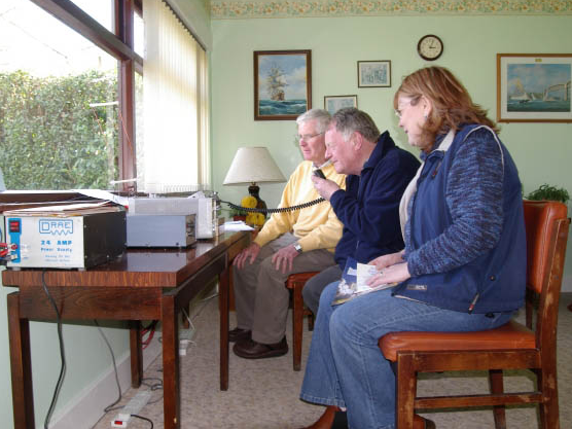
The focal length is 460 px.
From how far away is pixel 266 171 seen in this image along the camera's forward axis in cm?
355

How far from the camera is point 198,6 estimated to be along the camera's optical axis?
139 inches

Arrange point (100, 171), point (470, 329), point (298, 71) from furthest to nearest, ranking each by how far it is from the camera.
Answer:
point (298, 71), point (100, 171), point (470, 329)

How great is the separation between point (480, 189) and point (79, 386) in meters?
1.50

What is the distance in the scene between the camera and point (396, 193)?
5.03 feet

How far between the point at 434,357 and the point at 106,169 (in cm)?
178

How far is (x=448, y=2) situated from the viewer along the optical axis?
12.8 ft

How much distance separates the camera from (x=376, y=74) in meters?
3.95

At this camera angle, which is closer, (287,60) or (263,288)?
(263,288)

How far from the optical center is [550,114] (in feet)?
13.0

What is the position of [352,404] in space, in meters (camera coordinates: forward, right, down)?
(1.25, 0.18, 0.52)

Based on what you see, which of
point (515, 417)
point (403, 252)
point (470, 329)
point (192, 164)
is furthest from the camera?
point (192, 164)

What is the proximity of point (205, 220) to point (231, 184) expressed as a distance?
239 centimetres

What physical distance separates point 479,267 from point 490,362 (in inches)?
9.8

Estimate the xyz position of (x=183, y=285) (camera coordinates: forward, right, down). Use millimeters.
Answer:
(1151, -254, 176)

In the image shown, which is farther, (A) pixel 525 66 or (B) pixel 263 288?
(A) pixel 525 66

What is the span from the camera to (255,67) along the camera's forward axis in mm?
3982

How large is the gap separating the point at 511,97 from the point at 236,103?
2.39 m

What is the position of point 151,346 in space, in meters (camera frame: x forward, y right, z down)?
(2.45, -0.71, 0.70)

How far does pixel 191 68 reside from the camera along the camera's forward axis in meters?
3.41

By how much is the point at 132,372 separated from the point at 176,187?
1036 mm

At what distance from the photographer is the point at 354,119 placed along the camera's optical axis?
1.75 meters

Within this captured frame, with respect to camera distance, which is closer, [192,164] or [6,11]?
[6,11]
